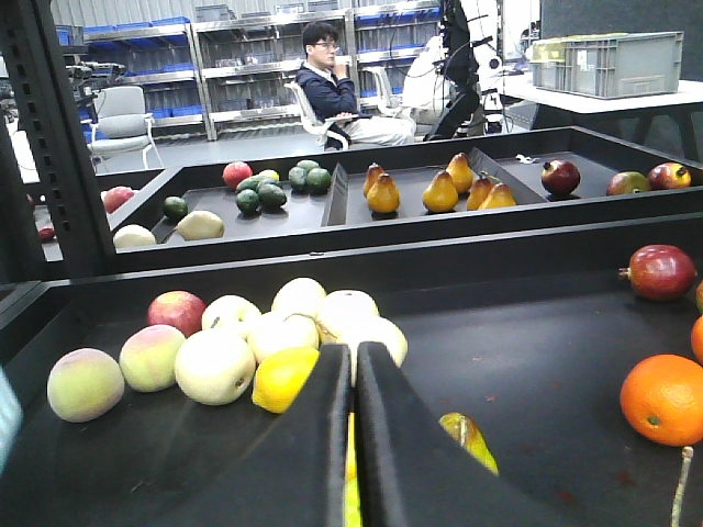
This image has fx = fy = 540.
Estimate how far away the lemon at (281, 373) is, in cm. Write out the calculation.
True size ~ 7.0 cm
Opposite edges: (263, 407), (297, 347)
Size in pixels = sqrt((297 - 263)**2 + (407 - 347)**2) = 69 px
Distance from the camera = focal length * true size / size in pixels = 540 * 7.0 / 69 = 54.8 cm
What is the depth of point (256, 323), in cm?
65.0
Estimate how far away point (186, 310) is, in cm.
71.7
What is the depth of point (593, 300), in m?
0.753
